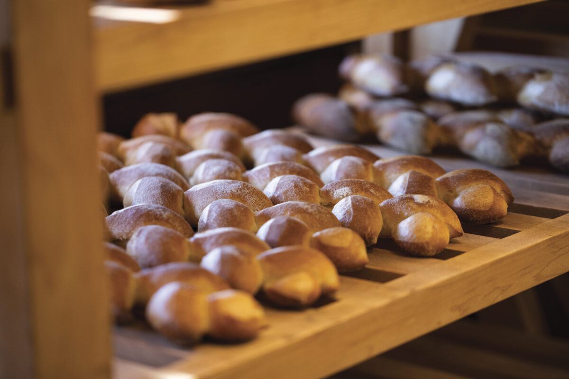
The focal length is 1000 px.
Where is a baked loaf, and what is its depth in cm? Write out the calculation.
Pixel: (475, 195)
Edges: (436, 182), (507, 205)
Apparent span = √((507 - 436)² + (205 - 182)²) = 75 px
True span ≈ 10.5 cm
Depth = focal length × true span / apparent span = 1000 × 10.5 / 75 = 140.0 cm
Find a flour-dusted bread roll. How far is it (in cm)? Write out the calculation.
Pixel: (174, 275)
Edges: (137, 281), (223, 279)
Apparent span = √((223 - 137)² + (281 - 279)²) = 86 px
True span ≈ 9.4 cm
Depth = focal length × true span / apparent span = 1000 × 9.4 / 86 = 109.3 cm
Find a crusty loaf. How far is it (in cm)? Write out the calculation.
Pixel: (219, 193)
Edges: (184, 202), (262, 193)
Apparent span = √((262 - 184)² + (202 - 193)²) = 79 px
True span ≈ 10.6 cm
Depth = focal length × true span / apparent span = 1000 × 10.6 / 79 = 134.2 cm
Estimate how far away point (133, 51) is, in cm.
92.2
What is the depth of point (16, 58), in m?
0.91
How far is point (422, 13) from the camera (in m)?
1.15
